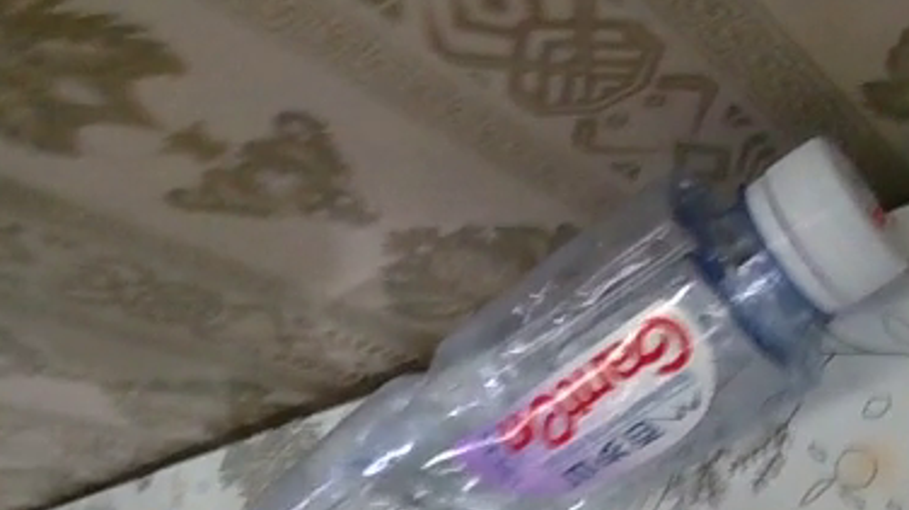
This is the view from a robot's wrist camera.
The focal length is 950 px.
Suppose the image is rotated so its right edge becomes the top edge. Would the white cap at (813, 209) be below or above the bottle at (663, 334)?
Above
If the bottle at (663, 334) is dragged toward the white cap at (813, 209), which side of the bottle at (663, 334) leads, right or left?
Right
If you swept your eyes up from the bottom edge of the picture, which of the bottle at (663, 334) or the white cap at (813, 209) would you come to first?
The bottle
